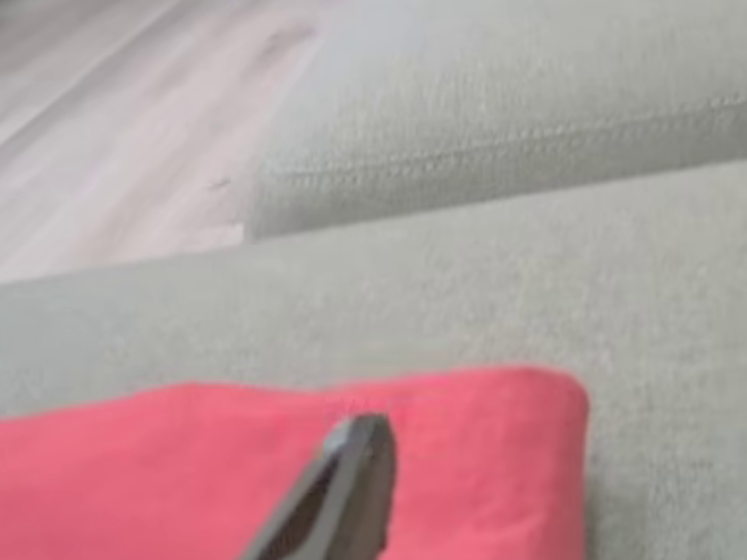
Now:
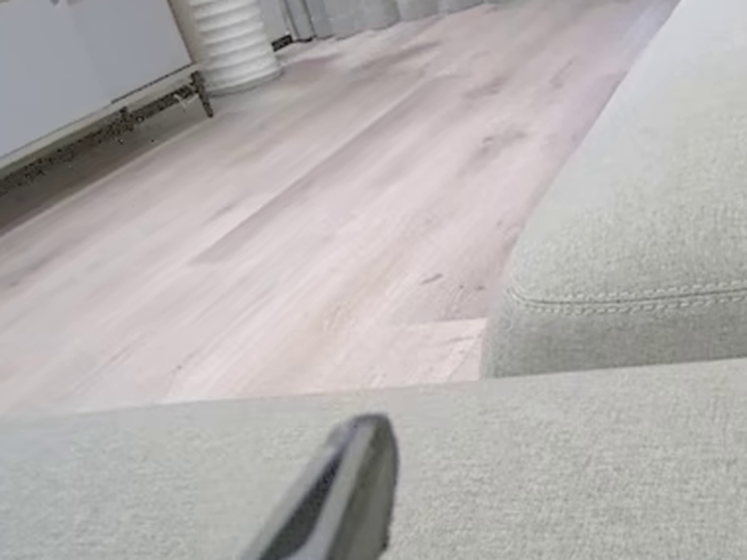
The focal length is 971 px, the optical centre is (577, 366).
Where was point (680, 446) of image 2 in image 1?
[384, 275]
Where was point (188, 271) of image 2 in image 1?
out of view
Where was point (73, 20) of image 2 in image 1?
out of view
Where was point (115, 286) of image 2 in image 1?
out of view
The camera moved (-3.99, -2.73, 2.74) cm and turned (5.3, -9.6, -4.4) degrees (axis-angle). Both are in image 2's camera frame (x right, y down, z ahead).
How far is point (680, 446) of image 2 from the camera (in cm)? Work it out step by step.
Same point in image 1: (384, 275)
Lens distortion: small
Corrected for the turn = (384, 275) rotated by (-5.3, 9.6, 4.4) degrees = (554, 358)
Shift in x = 554 - 680 = -126 px
Pixels from centre = 554 - 577 = -23 px
Depth = (focal length * move right - pixels from centre * move ahead) / shift = (971 * (-3.99) - (-23) * 2.74) / (-126) = (-3874.29 - (-63.02)) / (-126) = -3811.27 / (-126) = 30.2 cm
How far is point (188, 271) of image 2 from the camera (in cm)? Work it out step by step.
Same point in image 1: out of view, so can't triangulate
Depth by eye ~ 173.7 cm
